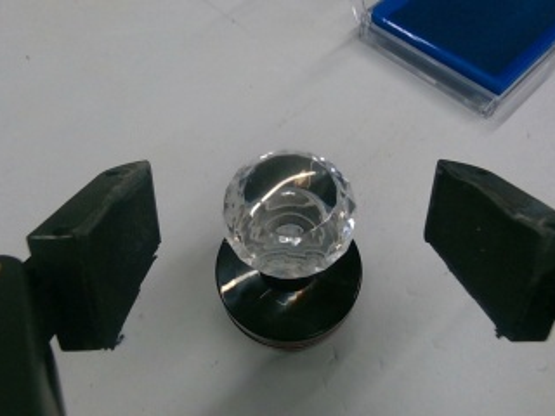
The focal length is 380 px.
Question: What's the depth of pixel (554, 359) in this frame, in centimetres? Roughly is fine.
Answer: 14 cm

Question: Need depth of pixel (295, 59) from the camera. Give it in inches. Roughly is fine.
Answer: 9 in

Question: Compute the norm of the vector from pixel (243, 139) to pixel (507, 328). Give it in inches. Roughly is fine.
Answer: 6 in

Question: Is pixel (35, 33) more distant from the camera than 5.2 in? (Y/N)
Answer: Y

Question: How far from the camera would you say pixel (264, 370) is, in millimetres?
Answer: 142 mm

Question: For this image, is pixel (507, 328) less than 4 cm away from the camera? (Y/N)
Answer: N

